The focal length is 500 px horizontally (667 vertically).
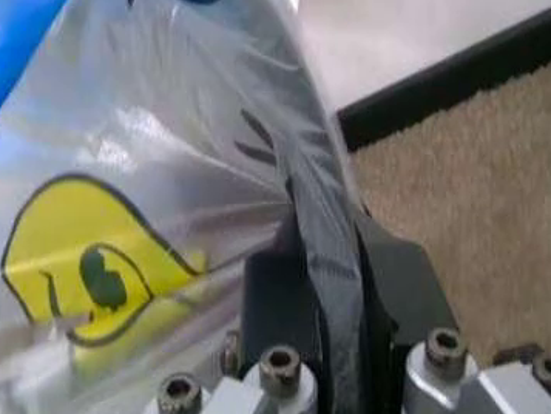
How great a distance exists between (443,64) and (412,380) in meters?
0.466

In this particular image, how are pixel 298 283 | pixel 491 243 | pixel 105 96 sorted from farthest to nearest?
pixel 491 243 → pixel 105 96 → pixel 298 283

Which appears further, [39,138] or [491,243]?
[491,243]

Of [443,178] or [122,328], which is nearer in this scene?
[122,328]

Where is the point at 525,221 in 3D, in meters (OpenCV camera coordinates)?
(0.224, 0.010, 0.452)

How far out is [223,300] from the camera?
0.133 meters

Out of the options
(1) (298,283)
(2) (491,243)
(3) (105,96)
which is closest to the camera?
(1) (298,283)

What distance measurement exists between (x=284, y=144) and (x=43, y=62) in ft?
0.225

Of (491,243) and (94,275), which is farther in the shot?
(491,243)

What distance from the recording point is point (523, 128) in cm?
48.8

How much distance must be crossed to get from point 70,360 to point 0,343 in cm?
2.2

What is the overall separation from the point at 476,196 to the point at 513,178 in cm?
3.5

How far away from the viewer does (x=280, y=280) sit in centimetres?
10.7

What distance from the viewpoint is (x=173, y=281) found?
0.135m

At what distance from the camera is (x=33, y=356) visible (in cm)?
14.7

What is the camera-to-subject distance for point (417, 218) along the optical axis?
0.504 metres

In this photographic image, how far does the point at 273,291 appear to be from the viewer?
4.09 inches

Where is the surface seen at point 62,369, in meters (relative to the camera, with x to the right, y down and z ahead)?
(-0.063, 0.036, 0.146)

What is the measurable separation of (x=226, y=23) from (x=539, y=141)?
1.456ft

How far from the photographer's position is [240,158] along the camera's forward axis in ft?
0.408

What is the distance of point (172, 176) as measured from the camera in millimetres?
130

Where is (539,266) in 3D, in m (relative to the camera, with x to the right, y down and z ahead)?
(0.226, 0.038, 0.430)

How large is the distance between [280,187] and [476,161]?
0.424 metres
